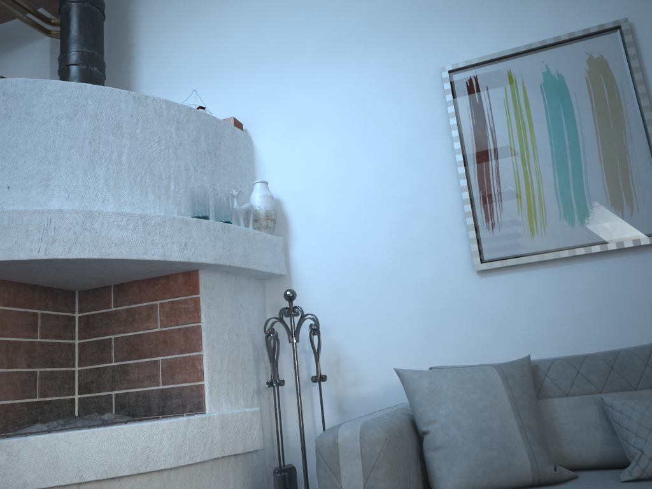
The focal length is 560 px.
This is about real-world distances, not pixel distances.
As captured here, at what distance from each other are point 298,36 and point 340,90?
1.66 ft

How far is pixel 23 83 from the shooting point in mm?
2714

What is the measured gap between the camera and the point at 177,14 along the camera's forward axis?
4.00m

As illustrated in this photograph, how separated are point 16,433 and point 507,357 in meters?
2.32

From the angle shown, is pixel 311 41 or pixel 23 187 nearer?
pixel 23 187

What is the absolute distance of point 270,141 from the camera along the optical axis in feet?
11.6

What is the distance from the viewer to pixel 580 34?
117 inches

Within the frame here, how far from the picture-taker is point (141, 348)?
9.56 feet

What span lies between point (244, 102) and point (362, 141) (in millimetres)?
874

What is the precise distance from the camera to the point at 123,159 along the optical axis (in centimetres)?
281

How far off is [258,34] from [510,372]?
8.96 ft

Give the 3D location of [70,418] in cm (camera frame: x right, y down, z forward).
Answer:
(-121, 82, 268)

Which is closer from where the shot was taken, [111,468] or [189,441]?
[111,468]

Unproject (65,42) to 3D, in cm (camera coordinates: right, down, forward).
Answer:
(-167, -129, 362)

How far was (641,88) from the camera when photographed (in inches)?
111

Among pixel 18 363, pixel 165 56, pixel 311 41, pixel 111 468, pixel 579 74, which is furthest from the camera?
pixel 165 56

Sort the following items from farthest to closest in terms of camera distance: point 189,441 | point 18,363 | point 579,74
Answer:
point 579,74 > point 18,363 > point 189,441

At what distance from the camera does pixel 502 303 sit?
2896mm

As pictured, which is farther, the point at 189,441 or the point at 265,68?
the point at 265,68

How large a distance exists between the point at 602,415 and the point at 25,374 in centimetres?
253

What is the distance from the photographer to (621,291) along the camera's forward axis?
2.72 m

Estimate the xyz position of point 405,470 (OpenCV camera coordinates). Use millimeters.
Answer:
(255, 723, 1804)

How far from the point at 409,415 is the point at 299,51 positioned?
2.42 m
